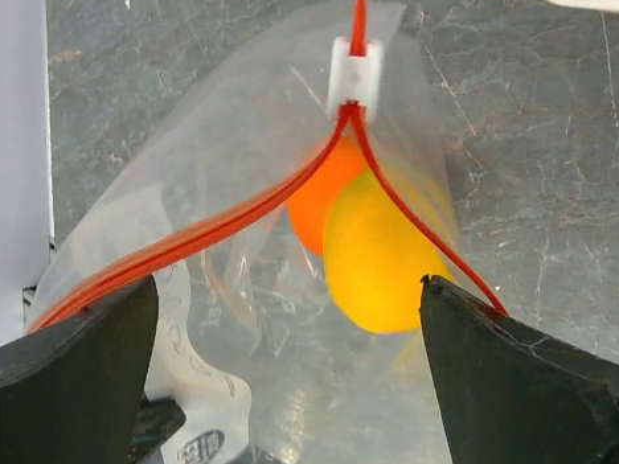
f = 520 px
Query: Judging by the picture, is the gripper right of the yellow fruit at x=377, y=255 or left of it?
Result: left
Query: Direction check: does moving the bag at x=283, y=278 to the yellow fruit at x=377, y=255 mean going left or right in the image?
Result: right
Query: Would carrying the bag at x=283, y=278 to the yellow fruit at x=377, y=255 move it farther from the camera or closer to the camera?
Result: closer
